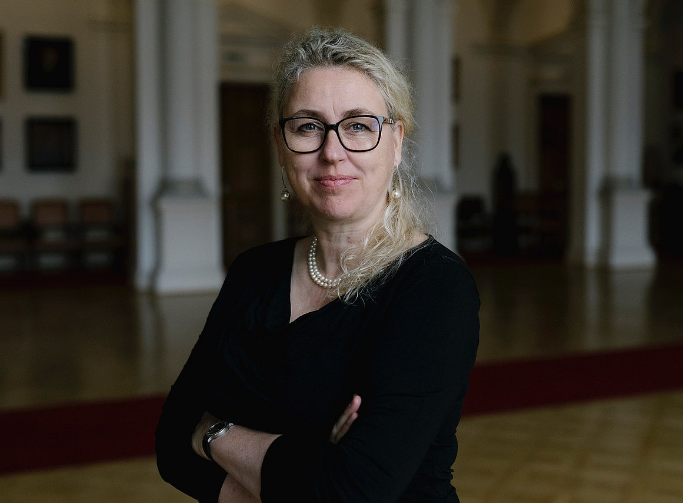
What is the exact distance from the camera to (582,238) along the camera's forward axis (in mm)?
12609

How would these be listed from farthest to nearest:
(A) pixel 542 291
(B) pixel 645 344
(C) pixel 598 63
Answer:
(C) pixel 598 63
(A) pixel 542 291
(B) pixel 645 344

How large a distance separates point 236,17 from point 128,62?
81.4 inches

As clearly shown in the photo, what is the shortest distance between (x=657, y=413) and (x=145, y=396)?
328 cm

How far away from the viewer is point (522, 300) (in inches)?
355

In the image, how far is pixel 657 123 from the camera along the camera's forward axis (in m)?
17.1

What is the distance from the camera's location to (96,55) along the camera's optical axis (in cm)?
1316

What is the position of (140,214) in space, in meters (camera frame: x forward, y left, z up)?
(9.98, 2.64, 0.48)

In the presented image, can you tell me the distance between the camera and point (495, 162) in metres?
15.8

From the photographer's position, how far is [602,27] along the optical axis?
488 inches

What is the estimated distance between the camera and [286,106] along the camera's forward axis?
5.26ft

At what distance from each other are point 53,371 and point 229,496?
4441mm

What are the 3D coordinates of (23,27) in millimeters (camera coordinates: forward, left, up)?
(12688, 5305, 3728)

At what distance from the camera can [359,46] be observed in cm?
155

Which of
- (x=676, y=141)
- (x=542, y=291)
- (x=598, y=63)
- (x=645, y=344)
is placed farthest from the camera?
(x=676, y=141)

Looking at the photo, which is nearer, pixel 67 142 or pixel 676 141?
pixel 67 142

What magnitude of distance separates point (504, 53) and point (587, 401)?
38.8ft

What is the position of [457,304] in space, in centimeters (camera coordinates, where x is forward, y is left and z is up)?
(148, -23, -10)

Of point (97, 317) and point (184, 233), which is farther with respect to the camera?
point (184, 233)

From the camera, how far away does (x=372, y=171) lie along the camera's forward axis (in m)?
1.61

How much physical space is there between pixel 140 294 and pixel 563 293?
5414 mm

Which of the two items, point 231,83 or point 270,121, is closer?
point 270,121

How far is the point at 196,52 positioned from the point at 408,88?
8.91 metres
